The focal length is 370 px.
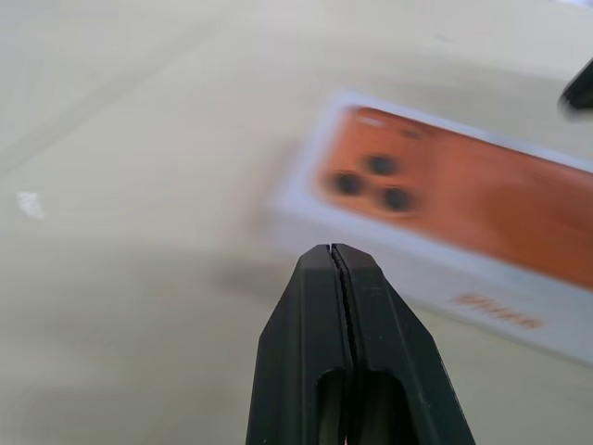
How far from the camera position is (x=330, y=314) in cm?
6.6

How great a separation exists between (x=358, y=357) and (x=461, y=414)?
17 millimetres

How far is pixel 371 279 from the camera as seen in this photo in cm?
7.3

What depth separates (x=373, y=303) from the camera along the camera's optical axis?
6.7 centimetres

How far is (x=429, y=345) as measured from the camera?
64 mm

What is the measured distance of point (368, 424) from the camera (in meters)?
0.06

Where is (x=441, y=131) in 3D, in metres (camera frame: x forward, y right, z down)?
(0.148, 0.059, -0.038)

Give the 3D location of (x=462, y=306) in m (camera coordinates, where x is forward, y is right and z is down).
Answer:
(0.119, 0.055, 0.027)

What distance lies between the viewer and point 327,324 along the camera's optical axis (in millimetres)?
64

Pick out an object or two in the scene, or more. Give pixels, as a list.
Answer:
- lid (462, 212)

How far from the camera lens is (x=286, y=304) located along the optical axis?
0.232ft

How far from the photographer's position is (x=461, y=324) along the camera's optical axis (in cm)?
12.0

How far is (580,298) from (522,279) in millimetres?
19
